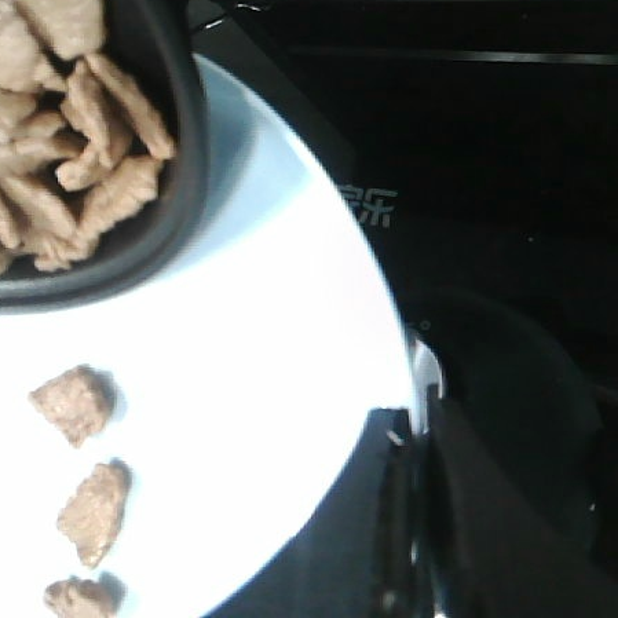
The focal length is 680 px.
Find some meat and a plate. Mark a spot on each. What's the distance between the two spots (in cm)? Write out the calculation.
Meat: at (88, 520), depth ≈ 14.9 cm
Plate: at (251, 357), depth ≈ 13.8 cm
Offset across the image ≈ 5.3 cm
Depth offset = 14.9 - 13.8 = 1.1 cm
Distance = sqrt(offset across the image^2 + depth offset^2) = sqrt(5.3^2 + 1.1^2) = 5.4 cm
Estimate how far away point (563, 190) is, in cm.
23.6
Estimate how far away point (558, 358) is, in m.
0.222
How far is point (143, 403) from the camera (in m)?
0.146
